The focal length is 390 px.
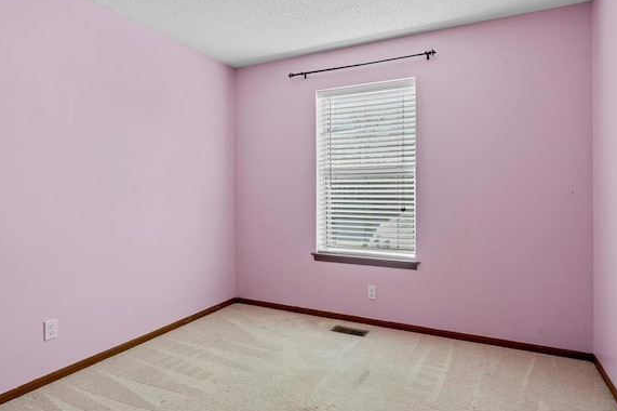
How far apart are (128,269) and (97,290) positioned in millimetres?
283

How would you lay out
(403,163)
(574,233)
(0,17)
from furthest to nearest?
(403,163)
(574,233)
(0,17)

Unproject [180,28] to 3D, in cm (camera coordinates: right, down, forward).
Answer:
(-104, -144, 311)

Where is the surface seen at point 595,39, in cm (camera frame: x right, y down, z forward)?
(194, -112, 264)

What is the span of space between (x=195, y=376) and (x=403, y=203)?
215cm

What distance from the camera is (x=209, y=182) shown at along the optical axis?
3845 millimetres

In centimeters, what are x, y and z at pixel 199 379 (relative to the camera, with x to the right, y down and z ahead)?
(-70, 111, 248)

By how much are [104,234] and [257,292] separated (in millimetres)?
1778

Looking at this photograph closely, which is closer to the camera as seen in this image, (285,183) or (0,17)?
(0,17)

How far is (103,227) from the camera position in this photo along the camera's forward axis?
2790mm

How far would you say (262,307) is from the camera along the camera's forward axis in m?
4.03

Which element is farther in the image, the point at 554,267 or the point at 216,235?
the point at 216,235

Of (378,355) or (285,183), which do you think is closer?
(378,355)

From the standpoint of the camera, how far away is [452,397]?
2.28 metres

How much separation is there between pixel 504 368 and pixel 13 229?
323cm

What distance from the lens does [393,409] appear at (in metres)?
2.15

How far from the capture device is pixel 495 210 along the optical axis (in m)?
3.04

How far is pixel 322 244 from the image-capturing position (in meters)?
3.83

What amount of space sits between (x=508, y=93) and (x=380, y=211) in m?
1.38

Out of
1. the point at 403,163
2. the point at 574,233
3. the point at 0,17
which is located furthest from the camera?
the point at 403,163

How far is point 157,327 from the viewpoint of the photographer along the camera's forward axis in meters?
3.26

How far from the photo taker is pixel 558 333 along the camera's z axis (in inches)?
113

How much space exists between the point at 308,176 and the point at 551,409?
2538 millimetres
